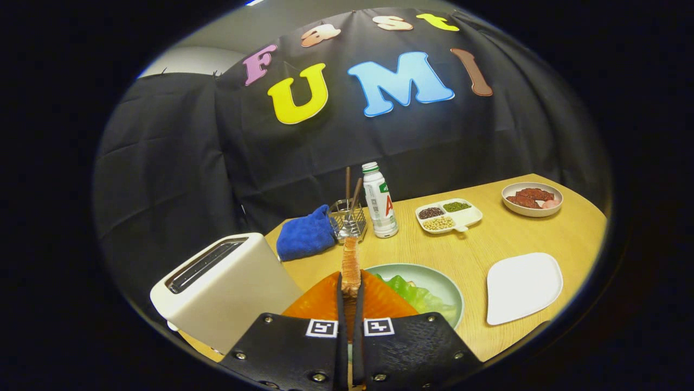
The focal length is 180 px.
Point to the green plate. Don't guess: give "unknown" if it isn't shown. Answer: column 439, row 283
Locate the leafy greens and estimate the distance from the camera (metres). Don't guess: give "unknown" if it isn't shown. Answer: column 414, row 294, 0.196 metres
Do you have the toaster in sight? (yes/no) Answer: Yes
